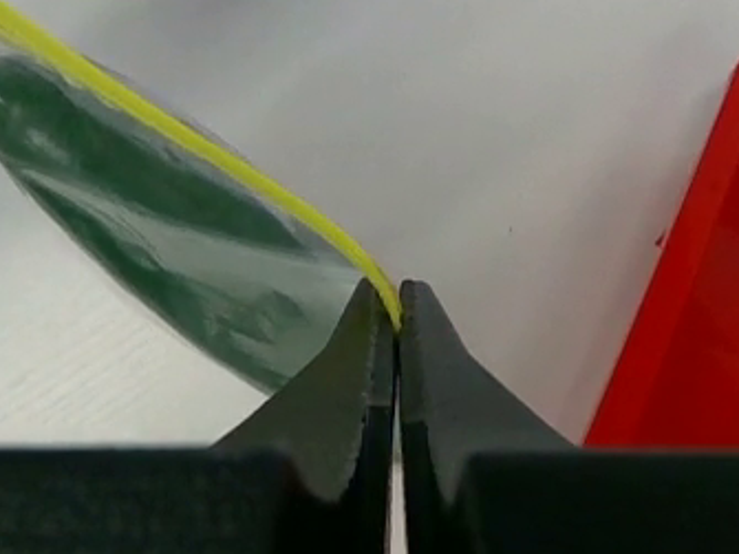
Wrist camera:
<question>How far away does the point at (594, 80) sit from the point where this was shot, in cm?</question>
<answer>39.7 centimeters</answer>
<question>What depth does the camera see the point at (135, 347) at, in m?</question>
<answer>0.371 meters</answer>
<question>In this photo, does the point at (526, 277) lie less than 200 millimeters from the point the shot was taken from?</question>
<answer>No</answer>
